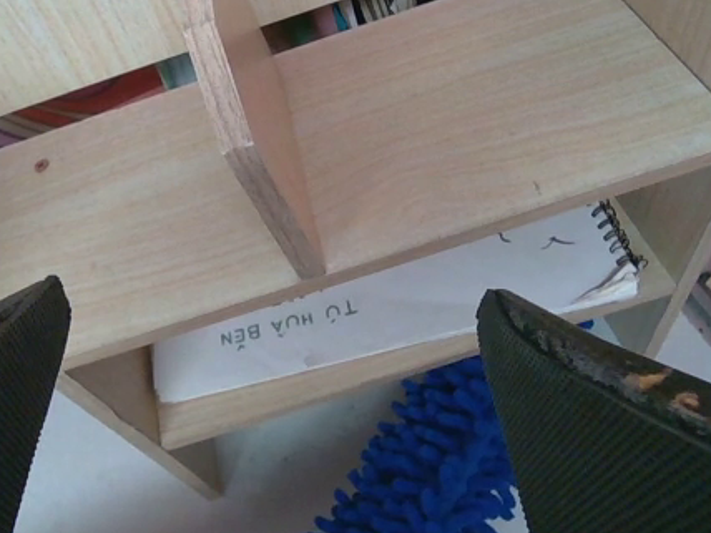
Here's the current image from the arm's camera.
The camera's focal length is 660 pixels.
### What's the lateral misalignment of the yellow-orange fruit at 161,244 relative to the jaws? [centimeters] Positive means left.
Not visible.

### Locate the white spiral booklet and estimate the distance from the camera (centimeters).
414,309, 38.1 centimeters

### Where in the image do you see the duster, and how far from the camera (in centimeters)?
414,523, 34.1 centimeters

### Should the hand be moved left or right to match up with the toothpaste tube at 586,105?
Not in this picture.

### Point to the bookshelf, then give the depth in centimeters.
447,100, 31.8 centimeters

